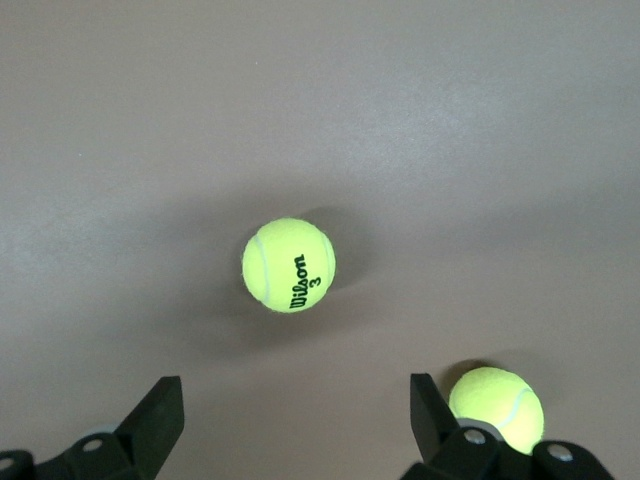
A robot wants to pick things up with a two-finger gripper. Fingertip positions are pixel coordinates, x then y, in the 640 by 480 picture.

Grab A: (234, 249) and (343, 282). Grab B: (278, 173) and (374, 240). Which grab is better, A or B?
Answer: A

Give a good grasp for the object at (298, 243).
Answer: [[235, 236], [343, 287]]

